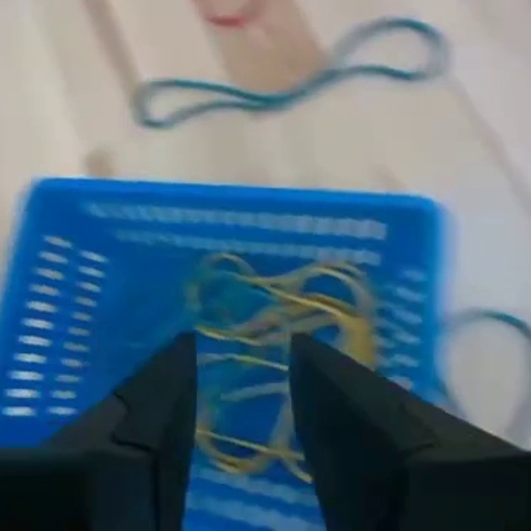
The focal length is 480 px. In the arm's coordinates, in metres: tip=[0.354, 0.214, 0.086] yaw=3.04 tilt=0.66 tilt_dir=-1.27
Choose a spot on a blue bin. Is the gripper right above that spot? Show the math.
Blue bin: pixel (116, 237)
Spot straight below the gripper: (292, 367)
Offset right in the picture ≈ -0.075 m
Offset up in the picture ≈ 0.058 m
Picture right, in the arm's axes = (cos(yaw), sin(yaw)) = (cos(3.04), sin(3.04)) = (-0.995, 0.101)
Picture up, in the arm's axes = (-sin(yaw), cos(yaw)) = (-0.101, -0.995)
Move = offset right × picture right + offset up × picture up = -0.075 × (-0.995, 0.101) + 0.058 × (-0.101, -0.995) = (0.069, -0.065) m
Goal = tip + move = (0.354, 0.214) + (0.069, -0.065) = (0.423, 0.149) m
Distance to move = √(0.069² + (-0.065)²) = 0.095 m
Lined up (within 0.02 m)? 0.095 ≥ 0.02, so no
